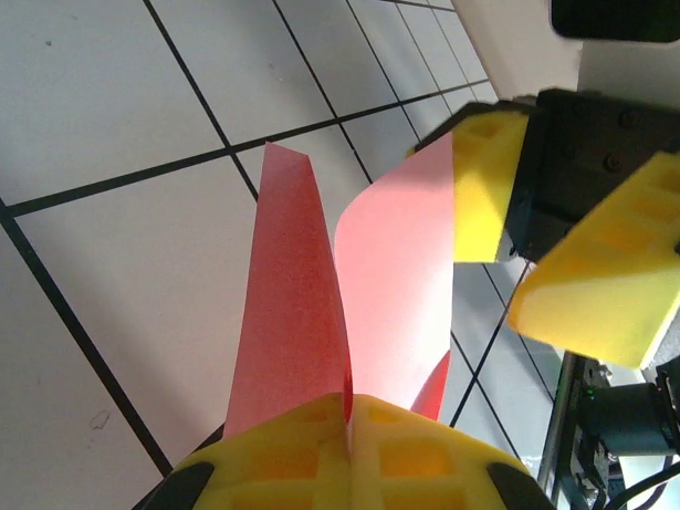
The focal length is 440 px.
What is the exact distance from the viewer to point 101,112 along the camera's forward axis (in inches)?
6.61

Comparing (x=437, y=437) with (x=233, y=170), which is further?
(x=233, y=170)

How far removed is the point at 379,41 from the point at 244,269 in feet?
0.897

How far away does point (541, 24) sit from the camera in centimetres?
58.7

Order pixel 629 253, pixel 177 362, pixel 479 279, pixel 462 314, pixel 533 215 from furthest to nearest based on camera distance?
pixel 479 279, pixel 462 314, pixel 533 215, pixel 177 362, pixel 629 253

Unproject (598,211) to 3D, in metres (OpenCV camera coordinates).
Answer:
(0.067, -0.011, 0.112)

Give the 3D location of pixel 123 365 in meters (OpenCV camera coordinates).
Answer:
(-0.072, 0.037, 0.144)

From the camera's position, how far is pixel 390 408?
83mm

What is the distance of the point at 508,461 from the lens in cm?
6.5

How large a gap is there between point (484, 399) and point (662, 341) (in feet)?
0.720

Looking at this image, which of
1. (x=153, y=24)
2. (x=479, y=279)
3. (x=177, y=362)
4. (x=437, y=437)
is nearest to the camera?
(x=437, y=437)

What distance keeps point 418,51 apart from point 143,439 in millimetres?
417

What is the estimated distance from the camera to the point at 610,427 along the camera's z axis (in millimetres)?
382

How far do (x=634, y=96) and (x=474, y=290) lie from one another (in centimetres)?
22.1

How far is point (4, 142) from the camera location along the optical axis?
5.51 inches

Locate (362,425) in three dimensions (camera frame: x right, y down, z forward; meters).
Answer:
(0.004, 0.030, 0.076)

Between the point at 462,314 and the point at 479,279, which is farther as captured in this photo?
the point at 479,279

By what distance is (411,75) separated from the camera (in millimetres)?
402

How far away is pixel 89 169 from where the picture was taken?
0.157 meters

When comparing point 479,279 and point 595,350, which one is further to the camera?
point 479,279

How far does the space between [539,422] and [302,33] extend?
35.0cm

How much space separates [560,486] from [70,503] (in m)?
0.349

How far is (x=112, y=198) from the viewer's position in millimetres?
160
